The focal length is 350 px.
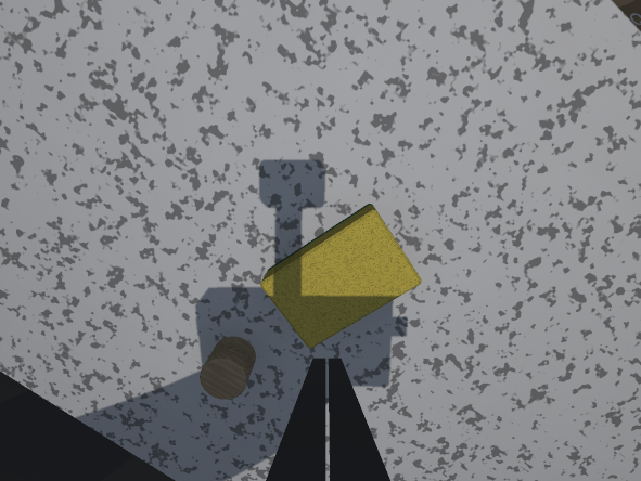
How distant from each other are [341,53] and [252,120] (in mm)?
79

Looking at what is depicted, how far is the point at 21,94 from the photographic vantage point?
0.263m

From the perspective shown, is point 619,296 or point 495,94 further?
point 619,296

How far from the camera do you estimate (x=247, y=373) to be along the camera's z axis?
0.285 meters

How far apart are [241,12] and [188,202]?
0.463ft

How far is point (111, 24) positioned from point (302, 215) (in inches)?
7.43

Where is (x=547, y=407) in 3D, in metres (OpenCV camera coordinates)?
(0.203, 0.150, 0.316)

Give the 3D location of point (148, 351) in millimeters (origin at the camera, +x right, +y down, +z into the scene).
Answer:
(-153, 98, 317)

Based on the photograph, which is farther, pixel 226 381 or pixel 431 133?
pixel 226 381

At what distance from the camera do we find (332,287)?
260 mm

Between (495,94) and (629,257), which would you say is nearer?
(495,94)

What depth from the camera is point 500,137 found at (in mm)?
256

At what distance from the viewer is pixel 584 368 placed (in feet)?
0.998

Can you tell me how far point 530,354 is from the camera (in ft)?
0.993

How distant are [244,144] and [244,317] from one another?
144 mm

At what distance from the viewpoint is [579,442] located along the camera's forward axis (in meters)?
0.324

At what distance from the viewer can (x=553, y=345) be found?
0.299m
